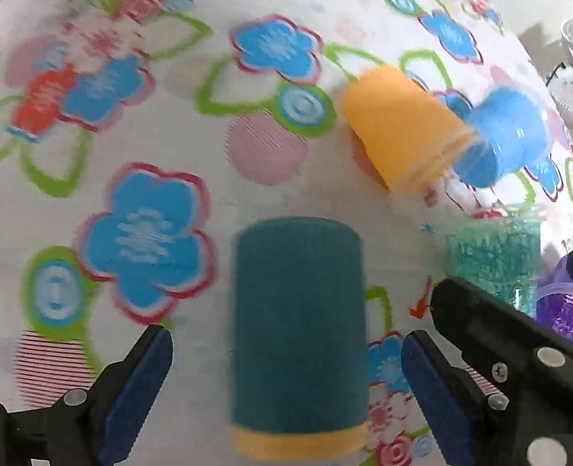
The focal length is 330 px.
Estimate the camera's range to the flowered tablecloth @ (151, 121). Measure in m.
approximately 0.205 m
In this image, is the surface at (325, 433) over 0.07 m away from the camera?
yep
need distance the flowered tablecloth @ (151, 121) to the dark teal cup @ (297, 327)
Measure in m.
approximately 0.166 m
The dark teal cup @ (297, 327) — depth (m)?
approximately 0.134 m
How far back from the lens is the surface at (157, 182) (m)?
approximately 0.194 m
Verify: the surface at (338, 386) has smaller depth from the camera than the surface at (534, 188).
yep
From the camera, how far is the surface at (147, 353) (m)?
approximately 0.092 m
